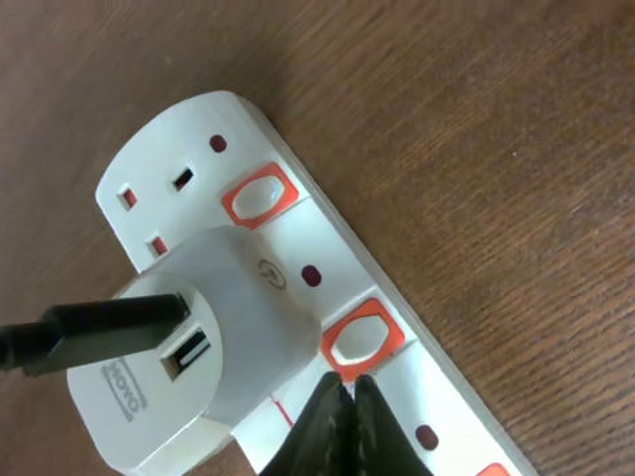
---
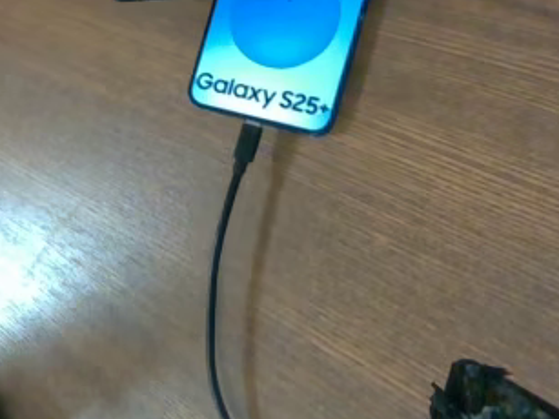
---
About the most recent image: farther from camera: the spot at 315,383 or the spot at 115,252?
spot at 115,252
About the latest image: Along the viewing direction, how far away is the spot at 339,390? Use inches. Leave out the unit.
10.9
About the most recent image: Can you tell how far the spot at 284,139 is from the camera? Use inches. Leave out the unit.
11.9
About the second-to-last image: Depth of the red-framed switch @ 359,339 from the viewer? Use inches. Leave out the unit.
4.9
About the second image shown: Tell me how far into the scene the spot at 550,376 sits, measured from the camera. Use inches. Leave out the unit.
9.8
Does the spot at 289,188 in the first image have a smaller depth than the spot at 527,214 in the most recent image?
yes
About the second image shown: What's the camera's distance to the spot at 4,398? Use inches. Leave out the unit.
14.0
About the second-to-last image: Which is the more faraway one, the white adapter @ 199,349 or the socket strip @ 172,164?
socket strip
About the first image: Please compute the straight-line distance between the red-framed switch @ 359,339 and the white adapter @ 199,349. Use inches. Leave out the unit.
1.8
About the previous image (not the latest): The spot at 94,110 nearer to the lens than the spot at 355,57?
no
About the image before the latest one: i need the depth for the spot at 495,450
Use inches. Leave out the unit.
4.3
